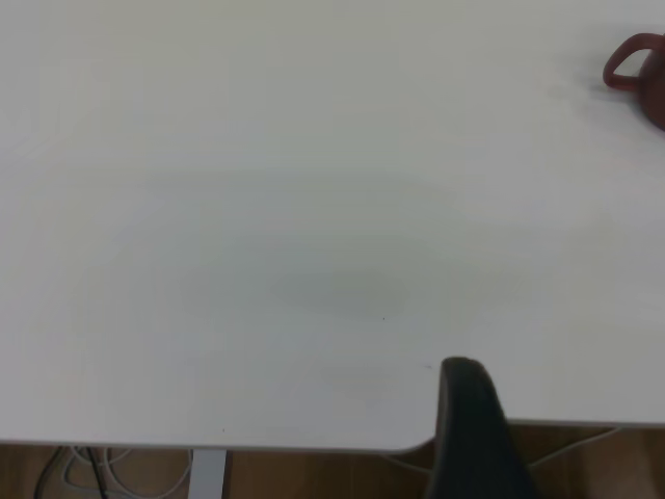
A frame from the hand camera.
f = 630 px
How far off is the red cup at (x=638, y=72) from whoever took this picture? A rough figure will do.

59 cm

the camera and the spot at pixel (x=149, y=114) less than 110 cm apart? Answer yes or no.

yes

camera to the spot at pixel (x=80, y=137) distance pls
A rough figure will do.

56 cm

i need the depth for the spot at pixel (x=168, y=246)
A rough figure will do.

52 cm

From where this photo was taken, how far away is the spot at pixel (x=31, y=254)? A rough figure will do.

51 cm

